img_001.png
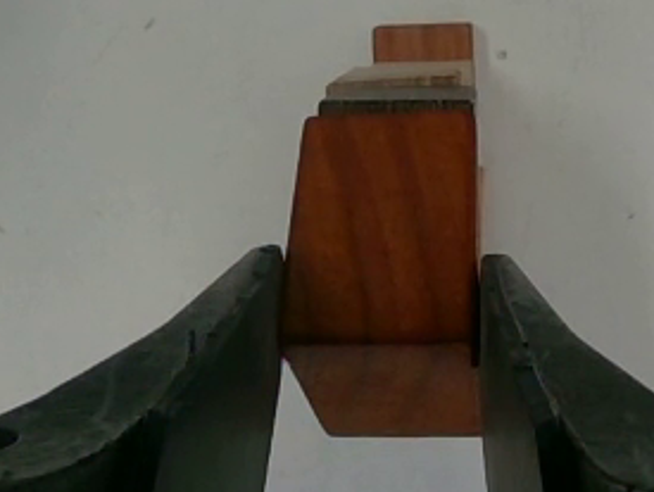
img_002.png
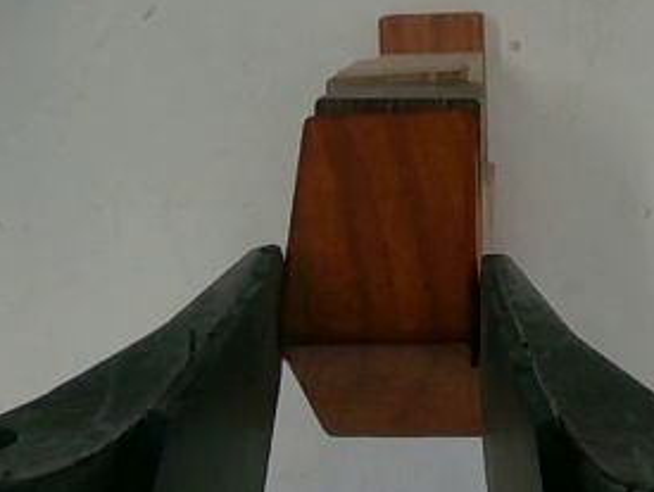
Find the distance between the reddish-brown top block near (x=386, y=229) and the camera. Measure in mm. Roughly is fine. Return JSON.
{"result_mm": 147}
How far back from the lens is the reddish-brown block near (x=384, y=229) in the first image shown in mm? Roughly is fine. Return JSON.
{"result_mm": 151}
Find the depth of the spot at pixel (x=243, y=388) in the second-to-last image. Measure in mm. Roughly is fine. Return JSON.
{"result_mm": 118}
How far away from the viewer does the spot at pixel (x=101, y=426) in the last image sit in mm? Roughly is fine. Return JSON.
{"result_mm": 83}
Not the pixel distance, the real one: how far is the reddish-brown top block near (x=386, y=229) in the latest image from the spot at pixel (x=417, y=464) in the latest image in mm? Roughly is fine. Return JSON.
{"result_mm": 184}
